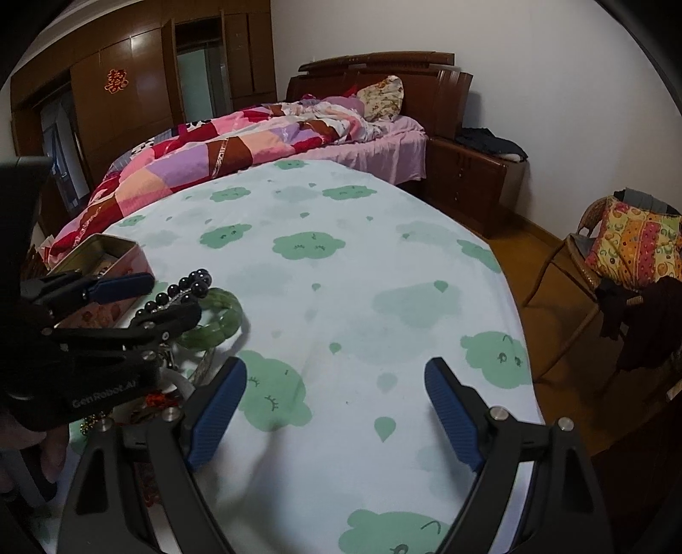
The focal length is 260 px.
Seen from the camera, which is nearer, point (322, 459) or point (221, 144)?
point (322, 459)

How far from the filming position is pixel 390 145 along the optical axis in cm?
119.4

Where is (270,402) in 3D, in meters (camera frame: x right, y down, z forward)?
(-0.036, 0.066, 0.141)

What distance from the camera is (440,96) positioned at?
1.15 meters

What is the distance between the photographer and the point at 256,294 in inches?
8.24

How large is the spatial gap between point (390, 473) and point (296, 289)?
151mm

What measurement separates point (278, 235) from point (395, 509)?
25.8cm

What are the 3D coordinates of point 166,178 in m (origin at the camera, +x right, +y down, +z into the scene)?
(-0.603, -0.408, 0.746)

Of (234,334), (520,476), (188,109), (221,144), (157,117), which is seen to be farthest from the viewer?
(188,109)

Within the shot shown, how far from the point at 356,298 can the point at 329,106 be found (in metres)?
1.50

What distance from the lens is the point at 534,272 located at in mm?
1092

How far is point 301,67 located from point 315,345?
3.06 meters

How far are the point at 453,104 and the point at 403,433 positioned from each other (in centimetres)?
170.4

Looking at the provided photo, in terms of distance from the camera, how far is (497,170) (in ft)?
3.36

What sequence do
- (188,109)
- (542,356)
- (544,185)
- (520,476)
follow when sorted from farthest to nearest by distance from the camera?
(188,109) → (544,185) → (542,356) → (520,476)

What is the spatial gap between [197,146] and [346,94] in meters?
1.29

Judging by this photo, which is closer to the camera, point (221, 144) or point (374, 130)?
point (221, 144)

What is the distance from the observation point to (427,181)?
1.44 meters

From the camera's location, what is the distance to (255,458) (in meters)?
0.11

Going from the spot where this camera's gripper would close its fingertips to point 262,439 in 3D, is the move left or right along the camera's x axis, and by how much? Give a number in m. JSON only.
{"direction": "left", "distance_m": 0.039}

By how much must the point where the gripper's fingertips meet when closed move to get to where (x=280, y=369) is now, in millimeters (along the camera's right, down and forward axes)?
(-34, 13, 29)

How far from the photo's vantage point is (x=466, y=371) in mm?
137

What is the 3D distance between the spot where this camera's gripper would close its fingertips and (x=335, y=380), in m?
0.03

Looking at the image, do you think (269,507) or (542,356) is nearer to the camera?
(269,507)

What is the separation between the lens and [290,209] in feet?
1.01

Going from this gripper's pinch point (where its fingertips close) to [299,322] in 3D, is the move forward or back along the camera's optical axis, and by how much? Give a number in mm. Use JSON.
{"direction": "forward", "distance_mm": 56}

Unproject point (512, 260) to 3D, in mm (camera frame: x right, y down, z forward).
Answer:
(978, -168, 1168)
